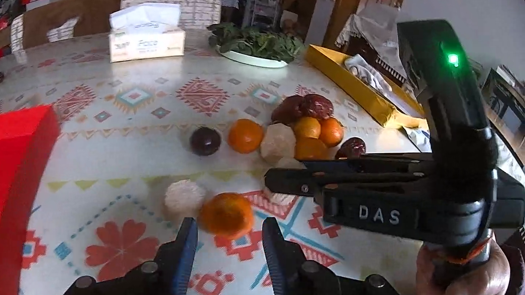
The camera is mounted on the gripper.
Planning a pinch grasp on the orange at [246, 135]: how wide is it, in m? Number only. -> 0.031
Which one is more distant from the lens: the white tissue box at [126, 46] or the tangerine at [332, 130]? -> white tissue box
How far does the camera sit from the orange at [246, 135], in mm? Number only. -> 204
